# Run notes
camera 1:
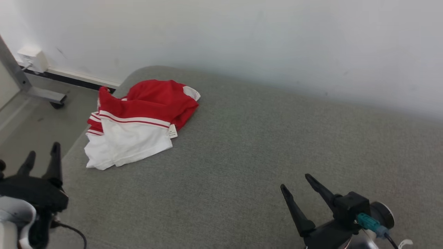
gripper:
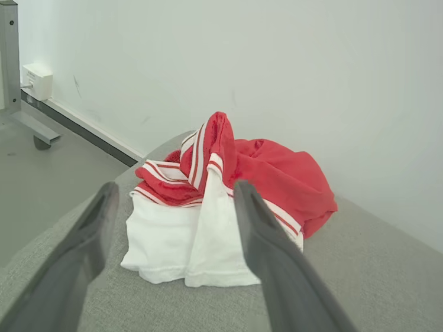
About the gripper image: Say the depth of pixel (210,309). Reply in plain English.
Seen from the camera, pixel (210,309) lies at a depth of 10.7 inches.
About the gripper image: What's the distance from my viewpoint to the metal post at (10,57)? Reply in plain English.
Judging by eye, the metal post at (10,57) is 26.6 inches from the camera.
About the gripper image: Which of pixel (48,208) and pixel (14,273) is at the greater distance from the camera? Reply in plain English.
Looking at pixel (48,208) and pixel (14,273), the one further back is pixel (48,208).
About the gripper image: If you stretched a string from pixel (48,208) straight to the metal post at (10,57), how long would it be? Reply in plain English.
Straight-line distance, pixel (48,208) to the metal post at (10,57): 16.1 inches.
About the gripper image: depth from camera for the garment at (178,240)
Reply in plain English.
Along the camera's viewing axis, the garment at (178,240) is 10.8 inches out.
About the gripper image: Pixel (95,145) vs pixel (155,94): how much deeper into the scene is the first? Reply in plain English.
How much farther pixel (95,145) is than pixel (155,94) from the camera: 6.9 inches.
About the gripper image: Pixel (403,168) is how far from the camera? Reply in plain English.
Pixel (403,168) sits 25.7 inches from the camera.
